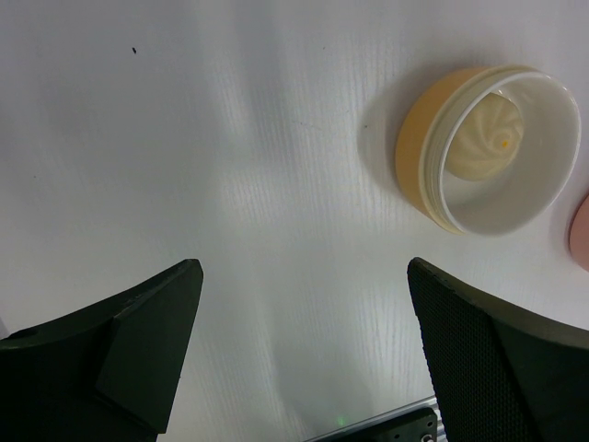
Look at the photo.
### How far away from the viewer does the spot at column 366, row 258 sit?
11.6 inches.

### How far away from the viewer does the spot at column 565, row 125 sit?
9.3 inches.

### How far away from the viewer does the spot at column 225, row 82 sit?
8.6 inches.

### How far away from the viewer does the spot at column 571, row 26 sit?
10.5 inches.

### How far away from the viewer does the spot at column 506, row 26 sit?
9.9 inches.

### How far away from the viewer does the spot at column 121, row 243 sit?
9.3 inches.

